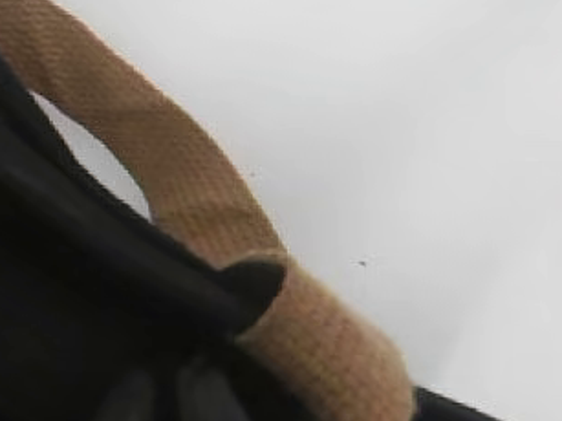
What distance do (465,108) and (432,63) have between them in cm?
1.9

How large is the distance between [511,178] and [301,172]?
0.070 metres

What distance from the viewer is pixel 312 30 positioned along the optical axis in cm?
30.6

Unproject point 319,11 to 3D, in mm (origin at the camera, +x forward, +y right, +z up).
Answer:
(307, 12, 66)

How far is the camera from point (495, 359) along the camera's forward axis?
29.8 centimetres

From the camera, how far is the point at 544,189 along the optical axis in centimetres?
31.0

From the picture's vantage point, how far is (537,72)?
1.038ft

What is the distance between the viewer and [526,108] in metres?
0.313

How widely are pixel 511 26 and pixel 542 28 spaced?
0.011 metres

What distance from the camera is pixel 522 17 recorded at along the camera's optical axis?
31.9 cm

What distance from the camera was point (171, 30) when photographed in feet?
0.973

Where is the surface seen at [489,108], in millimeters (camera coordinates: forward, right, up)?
(311, 68, 33)

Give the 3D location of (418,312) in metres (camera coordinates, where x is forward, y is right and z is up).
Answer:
(0.296, 0.044, -0.033)

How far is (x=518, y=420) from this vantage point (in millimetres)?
296

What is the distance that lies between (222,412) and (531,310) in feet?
0.715

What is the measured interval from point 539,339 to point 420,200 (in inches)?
2.32

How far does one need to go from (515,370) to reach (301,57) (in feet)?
0.404

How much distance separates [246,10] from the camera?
30.3 cm
